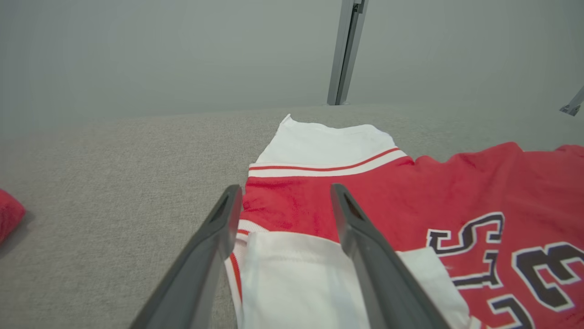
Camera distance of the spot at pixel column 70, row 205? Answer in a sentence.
The camera is separated from the spot at pixel column 70, row 205 by 7.2 inches.
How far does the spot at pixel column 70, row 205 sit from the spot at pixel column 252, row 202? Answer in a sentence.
The distance of the spot at pixel column 252, row 202 from the spot at pixel column 70, row 205 is about 6.3 inches.
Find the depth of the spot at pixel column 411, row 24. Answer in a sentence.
Seen from the camera, the spot at pixel column 411, row 24 lies at a depth of 22.5 inches.
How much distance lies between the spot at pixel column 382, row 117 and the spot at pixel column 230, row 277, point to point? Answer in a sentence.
In the real scene, the spot at pixel column 382, row 117 and the spot at pixel column 230, row 277 are separated by 12.3 inches, point to point.
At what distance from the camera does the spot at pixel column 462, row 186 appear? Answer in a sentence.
The distance from the camera to the spot at pixel column 462, row 186 is 7.7 inches.
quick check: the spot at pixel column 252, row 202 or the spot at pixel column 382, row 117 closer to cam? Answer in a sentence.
Of the spot at pixel column 382, row 117 and the spot at pixel column 252, row 202, the one nearer the lens is the spot at pixel column 252, row 202.
